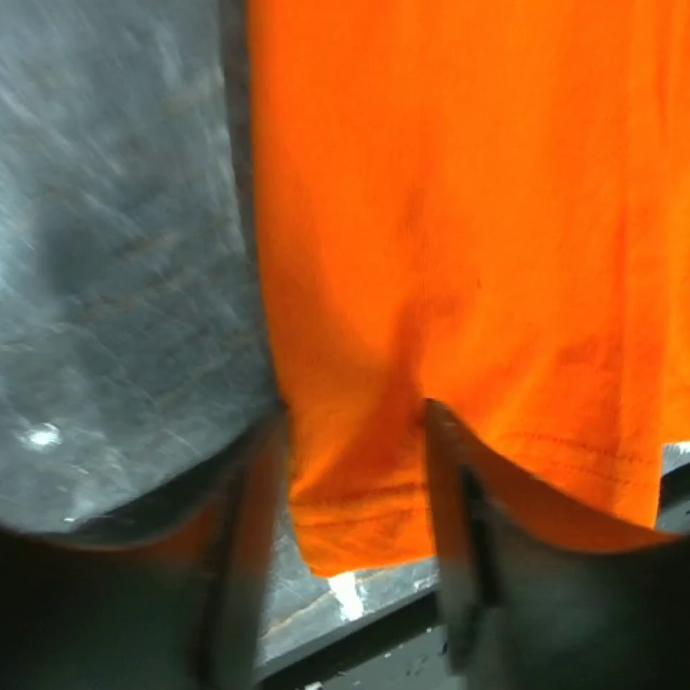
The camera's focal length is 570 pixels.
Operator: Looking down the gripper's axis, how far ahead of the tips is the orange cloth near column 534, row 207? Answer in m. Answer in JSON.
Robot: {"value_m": 0.044}
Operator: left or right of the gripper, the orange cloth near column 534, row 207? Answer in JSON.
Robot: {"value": "right"}
